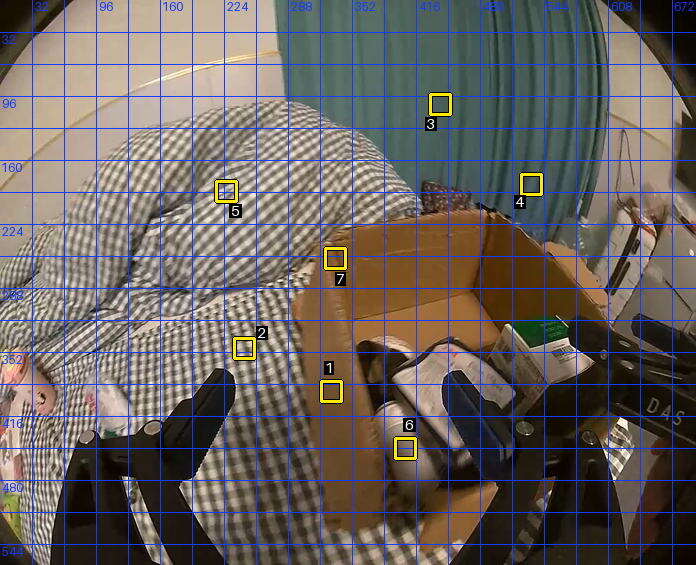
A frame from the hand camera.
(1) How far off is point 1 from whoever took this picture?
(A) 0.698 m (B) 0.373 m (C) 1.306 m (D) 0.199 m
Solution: (D) 0.199 m
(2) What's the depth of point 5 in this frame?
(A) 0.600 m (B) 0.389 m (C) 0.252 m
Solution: (B) 0.389 m
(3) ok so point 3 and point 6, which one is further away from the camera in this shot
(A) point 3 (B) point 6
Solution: (A) point 3
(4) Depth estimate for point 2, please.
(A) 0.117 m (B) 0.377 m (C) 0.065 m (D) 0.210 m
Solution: (B) 0.377 m
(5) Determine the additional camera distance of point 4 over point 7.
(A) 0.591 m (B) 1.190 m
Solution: (B) 1.190 m
